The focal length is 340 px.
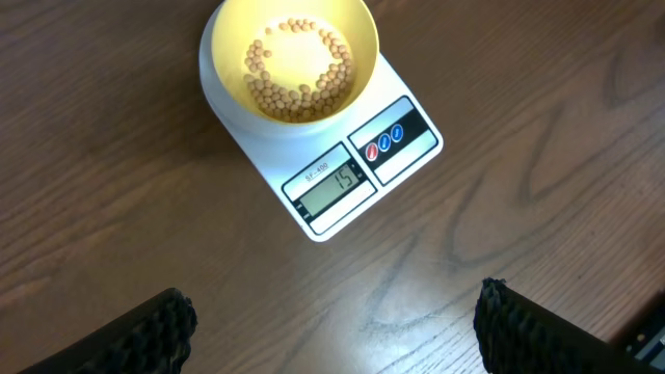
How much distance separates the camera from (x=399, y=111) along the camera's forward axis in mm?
304

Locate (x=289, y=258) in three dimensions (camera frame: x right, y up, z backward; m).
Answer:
(-0.042, -0.064, -0.307)

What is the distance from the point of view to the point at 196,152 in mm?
312

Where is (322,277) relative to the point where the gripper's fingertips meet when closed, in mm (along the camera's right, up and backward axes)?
(-10, -48, -212)

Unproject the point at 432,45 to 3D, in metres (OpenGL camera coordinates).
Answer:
(0.097, 0.142, -0.335)

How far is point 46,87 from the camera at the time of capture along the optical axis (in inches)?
12.19

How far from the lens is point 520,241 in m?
0.321

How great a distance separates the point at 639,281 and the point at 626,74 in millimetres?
209

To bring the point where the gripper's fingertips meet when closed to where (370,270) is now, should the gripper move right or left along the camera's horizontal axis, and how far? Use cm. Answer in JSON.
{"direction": "right", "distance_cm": 3.3}

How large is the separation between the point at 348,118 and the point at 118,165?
0.214 m

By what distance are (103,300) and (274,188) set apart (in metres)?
0.182

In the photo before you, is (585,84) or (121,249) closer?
(121,249)

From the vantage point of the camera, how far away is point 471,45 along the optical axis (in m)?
0.338

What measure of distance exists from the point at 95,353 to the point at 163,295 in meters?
0.025

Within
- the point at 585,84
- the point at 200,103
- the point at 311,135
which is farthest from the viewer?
the point at 585,84

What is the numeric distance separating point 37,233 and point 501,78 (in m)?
0.458

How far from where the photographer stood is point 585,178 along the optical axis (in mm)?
332

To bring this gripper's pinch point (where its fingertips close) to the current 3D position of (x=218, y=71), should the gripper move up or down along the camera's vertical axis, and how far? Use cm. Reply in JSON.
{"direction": "up", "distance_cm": 11.5}

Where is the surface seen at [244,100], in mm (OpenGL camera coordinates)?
(-69, 67, -257)

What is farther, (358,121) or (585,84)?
(585,84)

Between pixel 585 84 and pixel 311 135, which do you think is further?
pixel 585 84

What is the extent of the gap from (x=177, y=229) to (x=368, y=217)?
0.174 m

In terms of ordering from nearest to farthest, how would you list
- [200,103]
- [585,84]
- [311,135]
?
[311,135] → [200,103] → [585,84]

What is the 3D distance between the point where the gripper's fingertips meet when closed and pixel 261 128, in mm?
189

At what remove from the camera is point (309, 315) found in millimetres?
303

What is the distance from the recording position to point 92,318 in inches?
11.50

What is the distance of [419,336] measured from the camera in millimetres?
307
